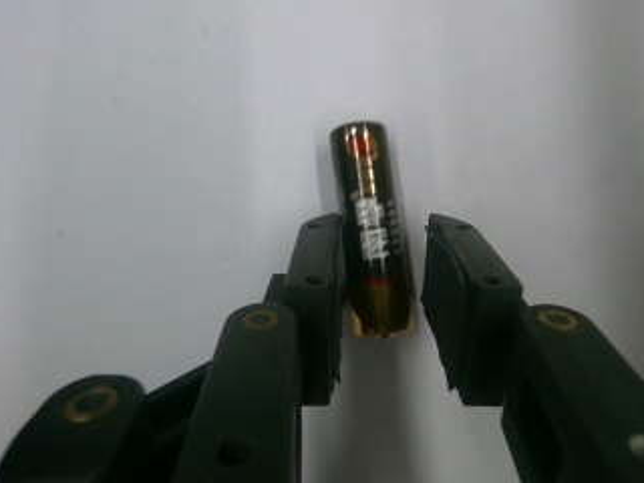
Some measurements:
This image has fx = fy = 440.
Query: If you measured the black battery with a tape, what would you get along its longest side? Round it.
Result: About 0.05 meters.
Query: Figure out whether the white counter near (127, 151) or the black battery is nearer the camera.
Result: The black battery.
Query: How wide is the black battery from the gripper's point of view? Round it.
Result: About 0.01 meters.
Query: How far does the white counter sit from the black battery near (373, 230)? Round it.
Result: About 0.07 meters.
